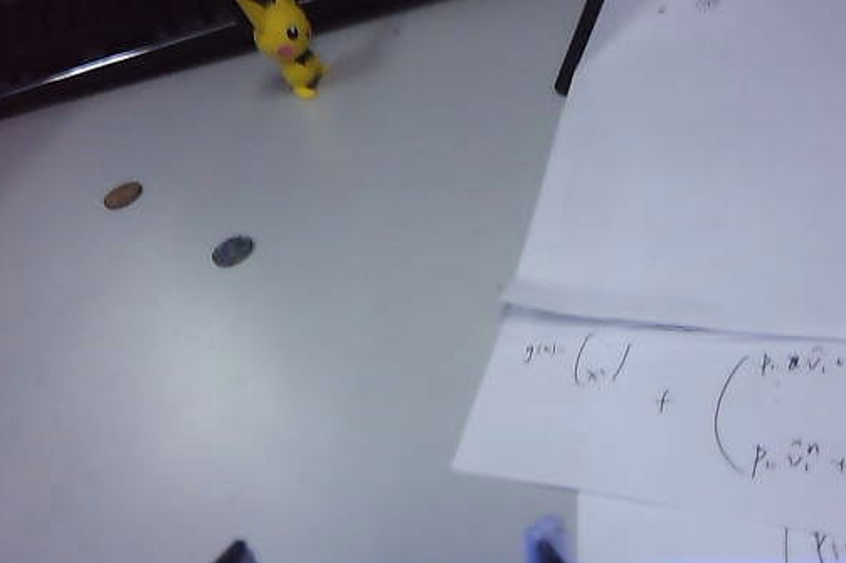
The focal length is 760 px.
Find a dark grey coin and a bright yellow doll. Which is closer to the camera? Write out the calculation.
Dark grey coin: at (234, 249), depth ≈ 34.2 cm
Bright yellow doll: at (288, 41), depth ≈ 40.6 cm
Compare the depths: 34.2 < 40.6
Answer: dark grey coin
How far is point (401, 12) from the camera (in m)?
0.476
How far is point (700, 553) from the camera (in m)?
0.197
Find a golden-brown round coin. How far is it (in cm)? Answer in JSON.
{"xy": [125, 197], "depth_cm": 39.9}
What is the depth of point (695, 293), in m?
0.256
